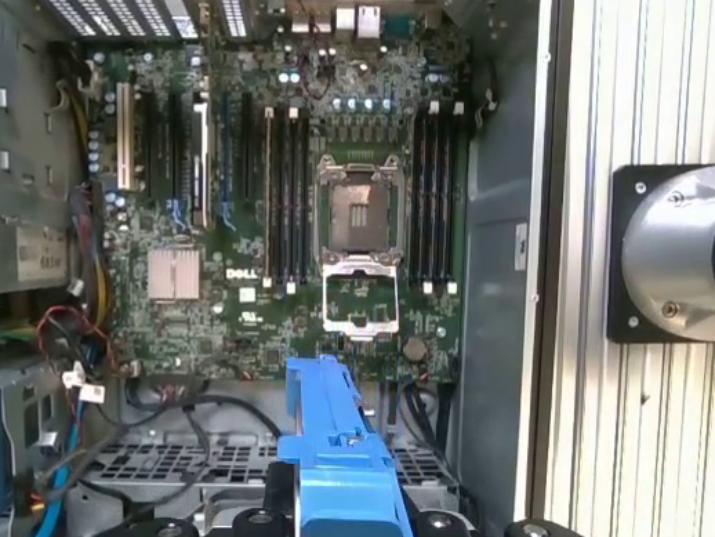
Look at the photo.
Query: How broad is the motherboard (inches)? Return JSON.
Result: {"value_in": 12.2}
